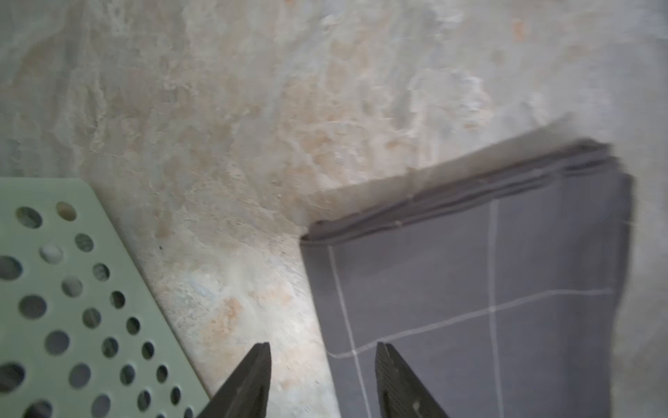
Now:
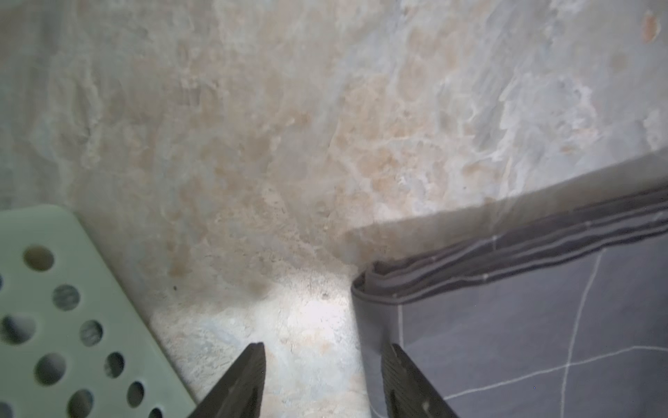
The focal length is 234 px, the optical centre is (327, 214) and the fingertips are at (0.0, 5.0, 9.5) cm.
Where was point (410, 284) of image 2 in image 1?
[340, 231]
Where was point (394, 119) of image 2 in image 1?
[326, 107]
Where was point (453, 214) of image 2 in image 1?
[383, 181]
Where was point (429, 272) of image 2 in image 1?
[357, 222]
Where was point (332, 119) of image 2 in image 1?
[278, 109]
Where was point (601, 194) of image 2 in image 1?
[504, 163]
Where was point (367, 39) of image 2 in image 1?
[299, 48]
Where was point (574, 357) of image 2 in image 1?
[496, 301]
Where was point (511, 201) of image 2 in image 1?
[430, 170]
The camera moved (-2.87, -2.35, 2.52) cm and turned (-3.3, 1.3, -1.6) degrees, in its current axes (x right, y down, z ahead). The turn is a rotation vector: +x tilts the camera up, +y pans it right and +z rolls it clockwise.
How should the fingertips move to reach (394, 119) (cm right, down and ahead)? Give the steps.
Match in image 1: (326, 107)
Lens distortion: small
With the camera's turn undone = (326, 107) rotated by (3.3, -1.3, 1.6) degrees = (324, 90)
Disparity in x = 324 - 394 = -70 px
Pixels from centre = 324 - 327 = -3 px
Depth = (focal length * move right - pixels from centre * move ahead) / disparity = (234 * (-2.87) - (-3) * 2.52) / (-70) = (-671.58 - (-7.56)) / (-70) = -664.02 / (-70) = 9.5 cm
Right of the camera ≈ 2.7 cm
Down from the camera ≈ -3.6 cm
From the fingertips = (right, down, depth) - fingertips = (2.7, -3.6, 9.5) - (0.0, 5.0, 9.5) = (2.7, -8.6, 0.0) cm
Between the fingers? no
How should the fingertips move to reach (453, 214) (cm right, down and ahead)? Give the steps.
Match in image 1: (383, 181)
Lens distortion: small
With the camera's turn undone = (383, 181) rotated by (3.3, -1.3, 1.6) degrees = (379, 169)
Disparity in x = 379 - 453 = -74 px
Pixels from centre = 379 - 327 = 52 px
Depth = (focal length * move right - pixels from centre * move ahead) / disparity = (234 * (-2.87) - 52 * 2.52) / (-74) = (-671.58 - 131.04) / (-74) = -802.62 / (-74) = 10.8 cm
Right of the camera = (x - centre x) * depth / focal length = (453 - 327) * 10.8 / 234 = 5.8 cm
Down from the camera = (y - centre y) * depth / focal length = (214 - 214) * 10.8 / 234 = 0.0 cm
From the fingertips = (right, down, depth) - fingertips = (5.8, 0.0, 10.8) - (0.0, 5.0, 9.5) = (5.8, -5.0, 1.3) cm
Between the fingers? no
